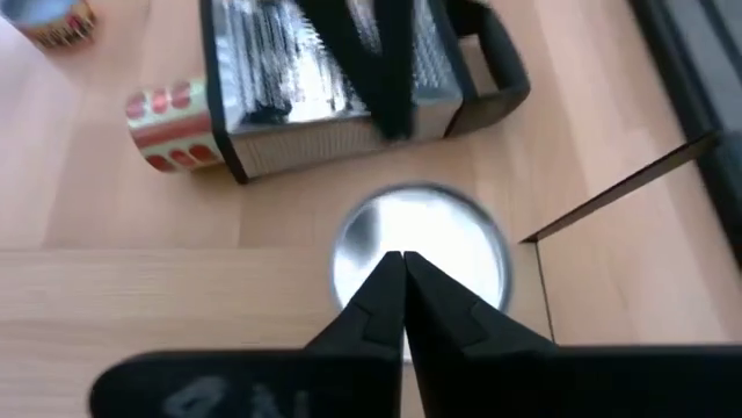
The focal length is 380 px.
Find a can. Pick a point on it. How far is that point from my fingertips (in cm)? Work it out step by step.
Where the fingertips would meet: pixel (406, 271), depth ≈ 10.9 cm
Can: pixel (168, 116), depth ≈ 24.3 cm
Forward = object depth - fingertip depth = 24.3 - 10.9 = 13.4 cm
Right of the fingertips ≈ -14.2 cm
Down from the fingertips ≈ -7.7 cm
Total distance = sqrt(forward^2 + right^2 + down^2) = sqrt(13.4^2 + (-14.2)^2 + (-7.7)^2) = 21.0 cm
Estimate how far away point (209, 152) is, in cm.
26.1
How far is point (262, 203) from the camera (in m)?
0.294
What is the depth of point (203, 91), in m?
0.244
